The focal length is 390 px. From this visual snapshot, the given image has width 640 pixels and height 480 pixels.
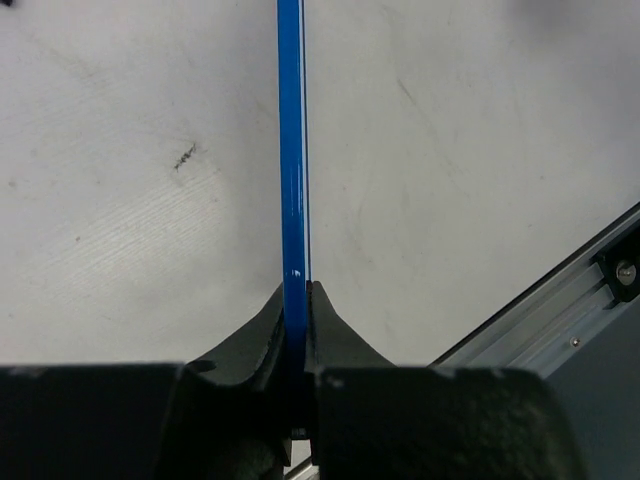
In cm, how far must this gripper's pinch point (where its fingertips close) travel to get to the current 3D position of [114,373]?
11.5

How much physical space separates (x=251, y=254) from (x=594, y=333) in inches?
15.78

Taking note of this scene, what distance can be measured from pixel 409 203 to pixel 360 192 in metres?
0.052

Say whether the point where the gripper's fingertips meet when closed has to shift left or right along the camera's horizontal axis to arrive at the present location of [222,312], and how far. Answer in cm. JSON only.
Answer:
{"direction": "left", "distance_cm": 7.8}

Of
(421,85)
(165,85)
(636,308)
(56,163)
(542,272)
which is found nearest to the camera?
(56,163)

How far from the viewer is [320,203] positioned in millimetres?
367

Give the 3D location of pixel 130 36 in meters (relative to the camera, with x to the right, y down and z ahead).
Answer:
(-0.159, -0.176, 0.329)

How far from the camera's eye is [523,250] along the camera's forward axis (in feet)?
1.392

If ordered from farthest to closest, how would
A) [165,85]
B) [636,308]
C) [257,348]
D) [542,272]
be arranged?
[636,308] → [542,272] → [165,85] → [257,348]

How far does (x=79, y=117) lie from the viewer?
31.7cm

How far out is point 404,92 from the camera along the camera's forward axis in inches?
15.49

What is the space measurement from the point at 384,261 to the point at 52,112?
31.1 cm

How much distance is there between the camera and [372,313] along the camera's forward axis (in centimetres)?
37.6

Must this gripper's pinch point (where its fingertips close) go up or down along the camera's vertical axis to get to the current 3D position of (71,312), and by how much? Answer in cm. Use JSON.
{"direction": "down", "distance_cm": 3.7}

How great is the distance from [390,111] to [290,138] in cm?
31.5

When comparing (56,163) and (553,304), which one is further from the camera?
(553,304)

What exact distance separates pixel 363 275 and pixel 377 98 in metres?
0.174

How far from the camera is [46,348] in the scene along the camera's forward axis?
0.305 meters

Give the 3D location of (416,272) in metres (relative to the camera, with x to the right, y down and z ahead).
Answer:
(0.098, 0.028, 0.390)

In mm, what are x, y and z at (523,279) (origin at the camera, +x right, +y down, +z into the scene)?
(222, 38, 423)

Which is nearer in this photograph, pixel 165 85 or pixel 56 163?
pixel 56 163

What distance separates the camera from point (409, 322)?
0.386m

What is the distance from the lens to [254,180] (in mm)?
352

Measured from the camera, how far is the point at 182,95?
0.338 m

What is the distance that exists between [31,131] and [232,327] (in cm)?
22.5

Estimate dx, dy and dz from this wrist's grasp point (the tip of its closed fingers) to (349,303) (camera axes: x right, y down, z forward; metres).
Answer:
(0.035, 0.038, 0.221)

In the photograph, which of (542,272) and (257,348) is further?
(542,272)
